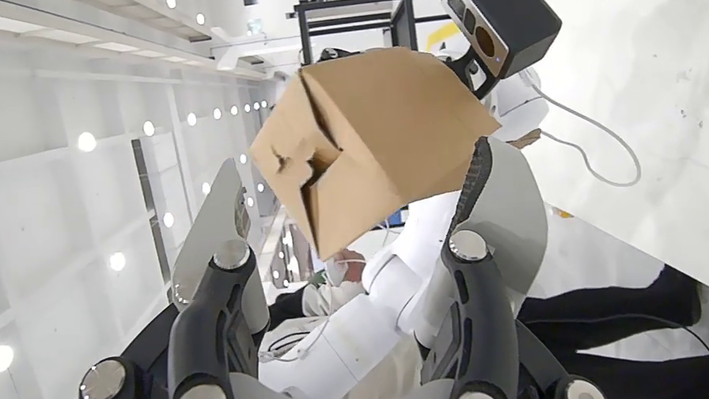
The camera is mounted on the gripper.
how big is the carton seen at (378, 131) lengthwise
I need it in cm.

About 14.2 centimetres.

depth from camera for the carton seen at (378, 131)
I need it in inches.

About 7.7 inches.

